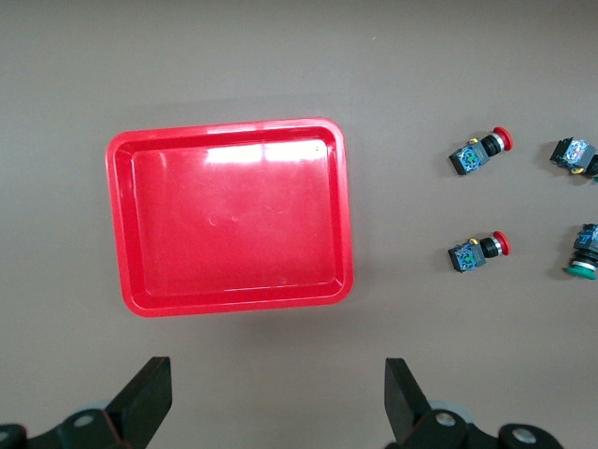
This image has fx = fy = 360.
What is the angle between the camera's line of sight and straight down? 5°.
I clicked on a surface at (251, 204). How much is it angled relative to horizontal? 0°.
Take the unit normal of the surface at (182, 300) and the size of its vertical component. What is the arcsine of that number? 19°.
